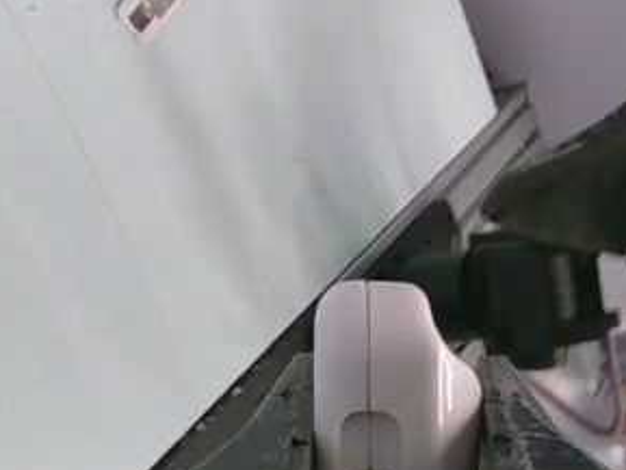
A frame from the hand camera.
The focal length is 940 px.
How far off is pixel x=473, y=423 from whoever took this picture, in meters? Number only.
0.112
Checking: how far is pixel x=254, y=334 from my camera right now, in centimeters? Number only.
53.5
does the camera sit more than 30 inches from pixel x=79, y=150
No
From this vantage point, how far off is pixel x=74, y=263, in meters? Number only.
0.444
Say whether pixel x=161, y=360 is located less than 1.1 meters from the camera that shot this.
Yes
